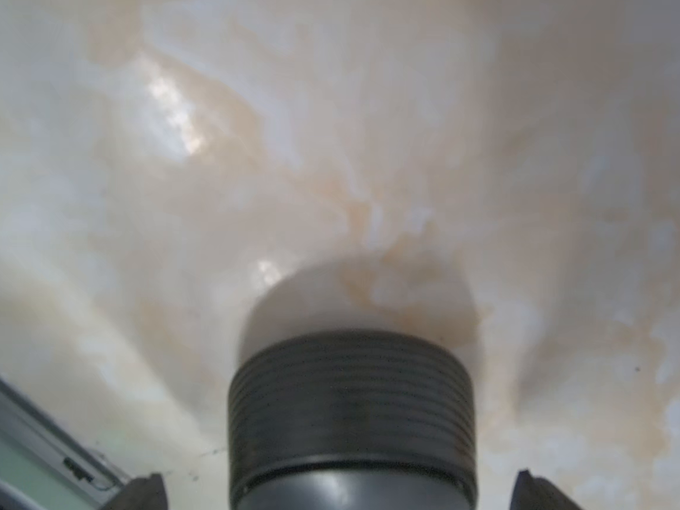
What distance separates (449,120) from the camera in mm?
67

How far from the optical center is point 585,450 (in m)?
0.11

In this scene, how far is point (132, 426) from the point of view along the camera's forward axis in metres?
0.10

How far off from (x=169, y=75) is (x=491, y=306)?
74mm

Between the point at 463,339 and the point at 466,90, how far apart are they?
0.05 m

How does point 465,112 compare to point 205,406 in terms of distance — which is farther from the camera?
point 205,406

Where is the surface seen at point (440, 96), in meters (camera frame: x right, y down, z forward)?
(0.016, -0.024, 0.065)

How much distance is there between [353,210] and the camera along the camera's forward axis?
7.4 cm

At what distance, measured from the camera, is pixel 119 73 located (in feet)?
0.20

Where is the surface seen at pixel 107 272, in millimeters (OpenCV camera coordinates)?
(-48, 4, 80)

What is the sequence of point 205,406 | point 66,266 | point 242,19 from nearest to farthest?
point 242,19 → point 66,266 → point 205,406

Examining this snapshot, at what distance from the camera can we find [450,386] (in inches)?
3.53

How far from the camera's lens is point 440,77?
0.06 m

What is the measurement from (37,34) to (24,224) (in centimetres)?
3.4

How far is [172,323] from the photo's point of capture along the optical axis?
3.40 inches

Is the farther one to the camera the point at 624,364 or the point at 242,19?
the point at 624,364

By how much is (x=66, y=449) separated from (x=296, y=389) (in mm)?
76

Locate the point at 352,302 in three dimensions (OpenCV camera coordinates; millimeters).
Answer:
(3, 10, 84)

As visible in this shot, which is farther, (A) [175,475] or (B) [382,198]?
(A) [175,475]

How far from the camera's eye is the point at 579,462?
11.3 cm

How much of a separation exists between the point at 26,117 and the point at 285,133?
4.3cm

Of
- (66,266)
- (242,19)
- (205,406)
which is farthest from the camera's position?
(205,406)

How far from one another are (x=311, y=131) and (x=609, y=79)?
1.88 inches
